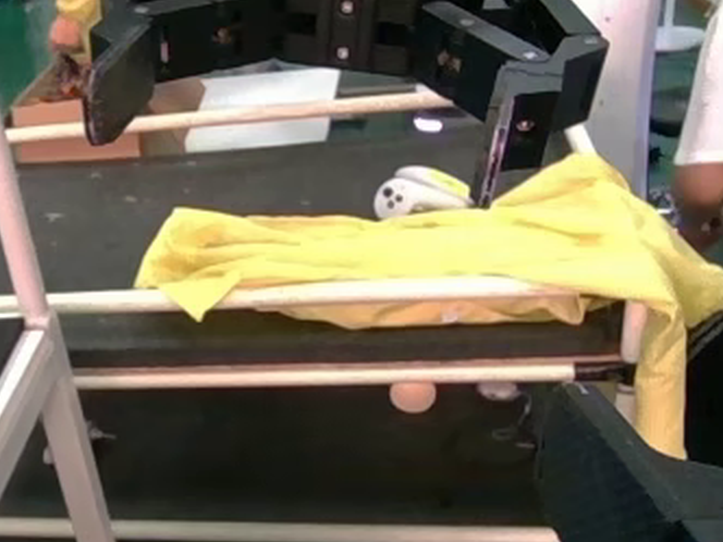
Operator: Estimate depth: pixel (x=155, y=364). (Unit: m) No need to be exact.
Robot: Around 1.09 m.
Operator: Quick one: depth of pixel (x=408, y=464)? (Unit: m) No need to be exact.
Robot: Around 1.56 m.
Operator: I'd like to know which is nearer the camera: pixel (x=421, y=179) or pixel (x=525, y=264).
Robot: Pixel (x=525, y=264).
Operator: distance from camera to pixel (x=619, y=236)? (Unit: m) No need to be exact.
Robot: Around 1.19 m.
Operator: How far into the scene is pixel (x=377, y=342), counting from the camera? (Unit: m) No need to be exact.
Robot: Around 1.09 m.
